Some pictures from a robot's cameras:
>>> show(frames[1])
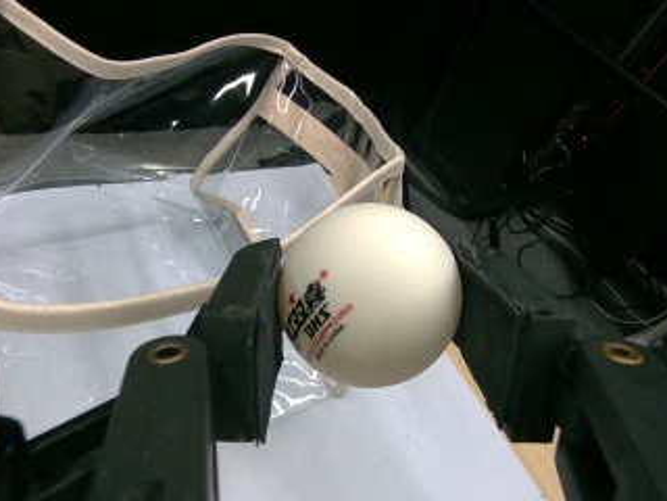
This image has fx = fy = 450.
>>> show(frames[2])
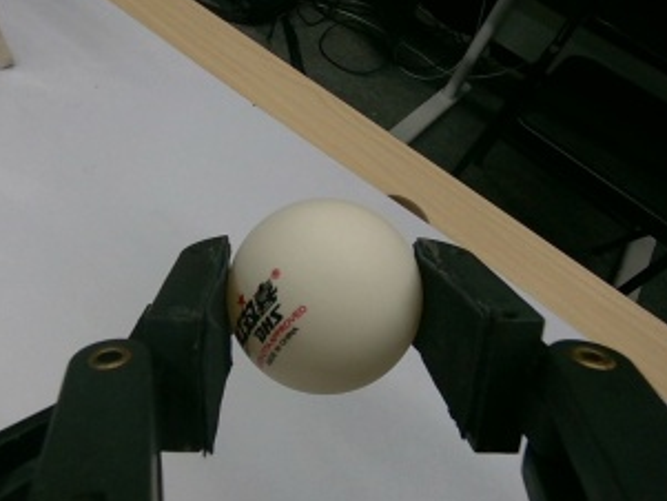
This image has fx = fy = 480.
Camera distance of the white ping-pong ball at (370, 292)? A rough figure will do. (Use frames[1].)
Approx. 8 cm.
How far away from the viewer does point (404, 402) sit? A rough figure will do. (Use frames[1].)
Approx. 38 cm.
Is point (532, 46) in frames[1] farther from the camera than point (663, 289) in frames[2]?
No.
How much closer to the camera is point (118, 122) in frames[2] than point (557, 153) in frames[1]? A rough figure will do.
145 cm.
